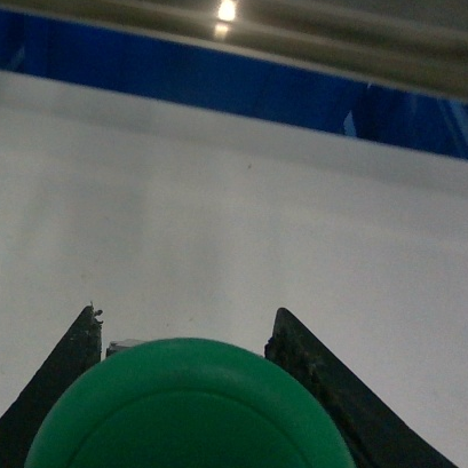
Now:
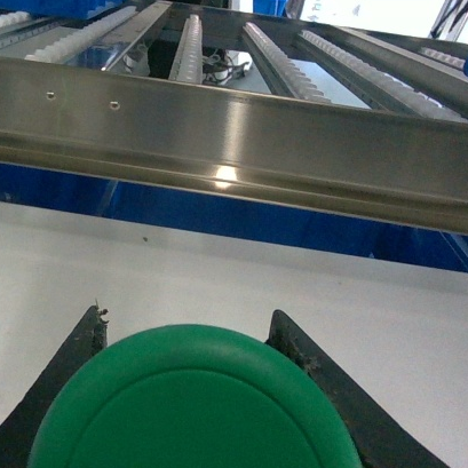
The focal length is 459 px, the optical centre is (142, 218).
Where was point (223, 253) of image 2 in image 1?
[83, 116]
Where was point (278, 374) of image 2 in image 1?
on the gripper
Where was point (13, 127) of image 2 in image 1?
out of view
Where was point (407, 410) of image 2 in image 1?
hidden
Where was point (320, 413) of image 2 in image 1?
on the gripper
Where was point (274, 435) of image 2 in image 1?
on the gripper
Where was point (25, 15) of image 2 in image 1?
out of view
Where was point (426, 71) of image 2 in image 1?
out of view
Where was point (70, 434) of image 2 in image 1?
on the gripper
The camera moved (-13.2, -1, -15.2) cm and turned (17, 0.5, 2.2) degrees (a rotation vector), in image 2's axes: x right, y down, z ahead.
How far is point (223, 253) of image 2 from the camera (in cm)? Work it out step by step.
Same point in image 1: (83, 116)
Lens distortion: small
Corrected for the turn = (83, 116) rotated by (-17, -0.5, -2.2) degrees = (79, 256)
Disparity in x = 79 - 223 = -144 px
Pixels from centre = 79 - 142 = -63 px
Depth = (focal length * move right - pixels from centre * move ahead) / disparity = (459 * (-13.2) - (-63) * (-15.2)) / (-144) = (-6058.8 - 957.6) / (-144) = -7016.4 / (-144) = 48.7 cm
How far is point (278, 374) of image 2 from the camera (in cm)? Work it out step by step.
Same point in image 1: it moves with the camera, so can't triangulate
Depth by eye ~ 7.1 cm
